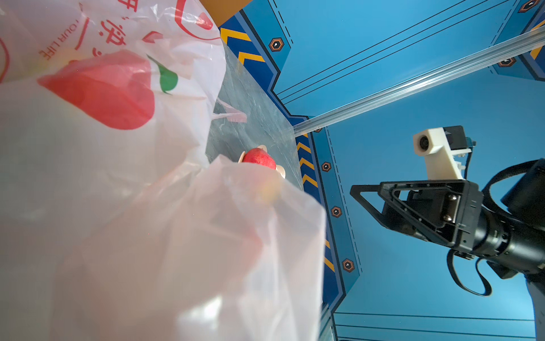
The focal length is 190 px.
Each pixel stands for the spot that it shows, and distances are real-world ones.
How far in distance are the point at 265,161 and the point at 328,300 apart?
70.7 cm

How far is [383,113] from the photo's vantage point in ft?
2.732

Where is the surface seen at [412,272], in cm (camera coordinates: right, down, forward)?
(51.1, 34.2, 66.3)

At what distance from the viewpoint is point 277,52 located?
60.5cm

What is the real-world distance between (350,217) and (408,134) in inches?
15.32

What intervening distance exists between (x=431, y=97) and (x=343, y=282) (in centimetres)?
76.9

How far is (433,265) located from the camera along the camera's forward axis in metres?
0.642

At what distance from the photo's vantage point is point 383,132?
81.5cm

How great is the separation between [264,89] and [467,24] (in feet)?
2.168

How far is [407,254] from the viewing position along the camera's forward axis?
0.683 m

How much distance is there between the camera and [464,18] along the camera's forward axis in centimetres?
57.1

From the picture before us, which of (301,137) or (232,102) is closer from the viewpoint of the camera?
(232,102)

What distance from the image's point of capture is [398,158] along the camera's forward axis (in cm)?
76.5

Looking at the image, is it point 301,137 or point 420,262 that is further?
point 301,137

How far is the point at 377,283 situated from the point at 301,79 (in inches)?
29.95

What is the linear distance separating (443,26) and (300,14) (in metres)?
0.461

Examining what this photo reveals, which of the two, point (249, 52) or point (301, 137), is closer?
point (249, 52)

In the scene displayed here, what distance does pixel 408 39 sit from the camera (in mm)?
618

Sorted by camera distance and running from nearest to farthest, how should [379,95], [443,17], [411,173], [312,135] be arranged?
[443,17] → [411,173] → [379,95] → [312,135]

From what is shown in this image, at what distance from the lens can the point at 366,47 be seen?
625 millimetres

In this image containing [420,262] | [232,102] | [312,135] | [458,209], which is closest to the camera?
[458,209]

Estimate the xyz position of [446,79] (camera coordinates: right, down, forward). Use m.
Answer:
(0.702, -0.317, 0.737)

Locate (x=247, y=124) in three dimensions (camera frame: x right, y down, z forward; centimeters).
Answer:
(-5.1, -10.9, 52.1)
